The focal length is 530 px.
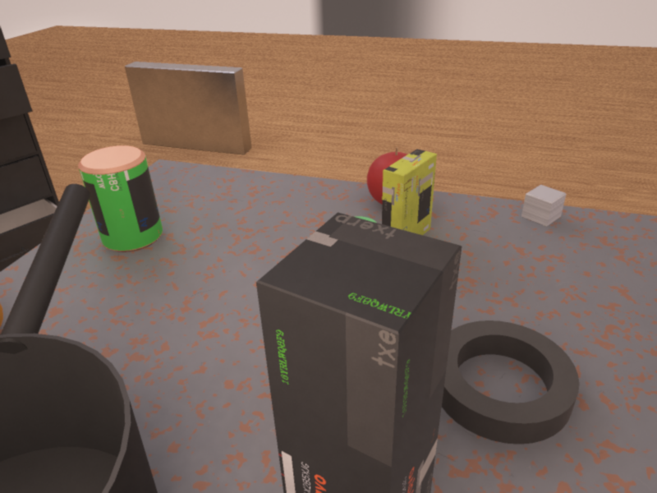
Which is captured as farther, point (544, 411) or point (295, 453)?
point (544, 411)

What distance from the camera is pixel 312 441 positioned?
0.277 metres

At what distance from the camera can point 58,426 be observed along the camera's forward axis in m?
0.395

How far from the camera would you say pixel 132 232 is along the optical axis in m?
0.628

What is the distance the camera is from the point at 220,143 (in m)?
2.653

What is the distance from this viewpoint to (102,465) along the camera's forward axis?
39.3 cm

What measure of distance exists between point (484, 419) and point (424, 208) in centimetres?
29.2

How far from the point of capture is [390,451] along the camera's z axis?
9.65 inches

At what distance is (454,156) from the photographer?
255.6 cm

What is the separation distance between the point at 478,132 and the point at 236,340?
255.5 cm

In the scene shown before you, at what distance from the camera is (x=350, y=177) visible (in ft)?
7.880

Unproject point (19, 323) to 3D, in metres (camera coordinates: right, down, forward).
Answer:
(-0.210, 0.052, 0.360)

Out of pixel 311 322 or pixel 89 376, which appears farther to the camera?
pixel 89 376

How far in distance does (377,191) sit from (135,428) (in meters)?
0.455

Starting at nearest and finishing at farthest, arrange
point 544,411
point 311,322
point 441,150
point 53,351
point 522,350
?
point 311,322
point 53,351
point 544,411
point 522,350
point 441,150

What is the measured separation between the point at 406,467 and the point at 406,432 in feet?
0.102

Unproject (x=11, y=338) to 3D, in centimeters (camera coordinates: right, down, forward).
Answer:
(-20.9, 6.1, 35.0)
